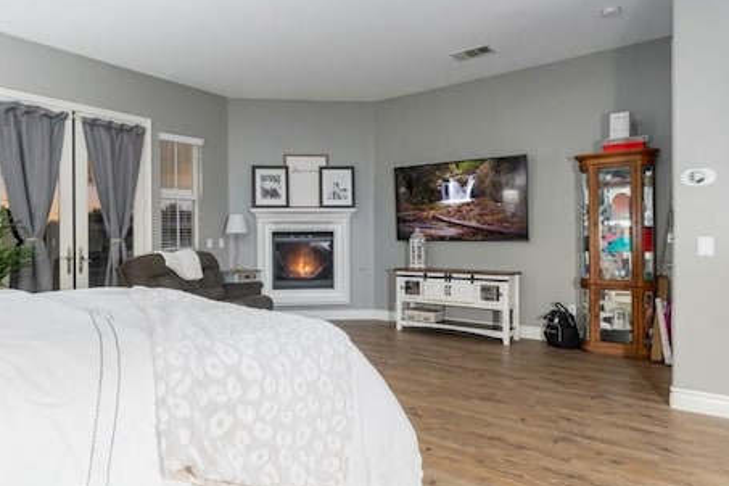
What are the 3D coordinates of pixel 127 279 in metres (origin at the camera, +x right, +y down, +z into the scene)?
(-2.19, 0.33, 4.49)

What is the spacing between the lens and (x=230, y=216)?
6229 mm

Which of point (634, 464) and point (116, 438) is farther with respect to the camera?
point (634, 464)

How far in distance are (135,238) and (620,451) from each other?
473 cm

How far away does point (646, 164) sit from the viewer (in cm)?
475

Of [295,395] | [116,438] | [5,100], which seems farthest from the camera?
[5,100]

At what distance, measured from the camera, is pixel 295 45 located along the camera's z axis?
184 inches

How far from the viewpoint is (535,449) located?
103 inches

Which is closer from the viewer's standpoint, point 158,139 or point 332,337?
point 332,337

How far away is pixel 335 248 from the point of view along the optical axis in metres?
6.68

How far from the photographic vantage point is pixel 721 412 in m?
3.15

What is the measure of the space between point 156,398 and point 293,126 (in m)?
5.78

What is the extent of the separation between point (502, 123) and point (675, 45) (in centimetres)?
245

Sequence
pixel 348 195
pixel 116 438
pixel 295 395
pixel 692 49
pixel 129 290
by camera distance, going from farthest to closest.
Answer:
1. pixel 348 195
2. pixel 692 49
3. pixel 129 290
4. pixel 295 395
5. pixel 116 438

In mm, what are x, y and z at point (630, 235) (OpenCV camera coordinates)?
(2441, -66, 4806)

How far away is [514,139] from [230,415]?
5113 mm

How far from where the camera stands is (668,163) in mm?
4752

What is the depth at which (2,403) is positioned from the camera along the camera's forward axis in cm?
94

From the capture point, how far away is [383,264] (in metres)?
6.71

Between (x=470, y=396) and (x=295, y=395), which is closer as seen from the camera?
(x=295, y=395)

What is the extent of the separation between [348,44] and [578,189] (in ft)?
8.99

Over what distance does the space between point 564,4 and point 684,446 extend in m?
3.21

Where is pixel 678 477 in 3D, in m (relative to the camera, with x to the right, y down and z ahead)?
(1.41, 1.06, 2.36)
